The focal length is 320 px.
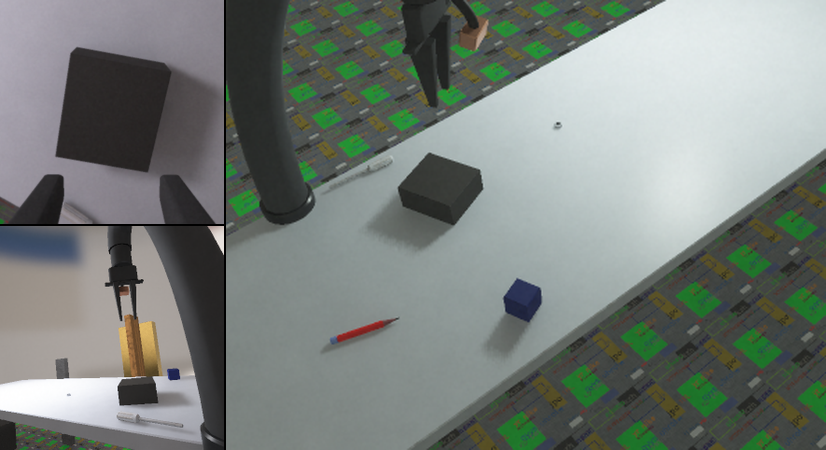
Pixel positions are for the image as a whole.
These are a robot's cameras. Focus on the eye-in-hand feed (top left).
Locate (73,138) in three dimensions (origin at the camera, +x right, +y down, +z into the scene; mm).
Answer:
(-37, 25, 306)

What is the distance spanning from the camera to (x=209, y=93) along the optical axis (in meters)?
0.337

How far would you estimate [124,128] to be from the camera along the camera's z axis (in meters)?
0.302

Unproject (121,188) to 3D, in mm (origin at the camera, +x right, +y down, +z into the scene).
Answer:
(11, 89, 377)

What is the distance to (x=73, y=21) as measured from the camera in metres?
0.315

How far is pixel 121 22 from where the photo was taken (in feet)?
1.033

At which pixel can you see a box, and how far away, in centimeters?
[112,109], 29.6 centimeters

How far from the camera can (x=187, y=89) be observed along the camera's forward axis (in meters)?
0.336

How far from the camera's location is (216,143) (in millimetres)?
356

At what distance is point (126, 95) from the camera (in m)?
0.291

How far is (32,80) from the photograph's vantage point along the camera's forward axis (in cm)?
33.6
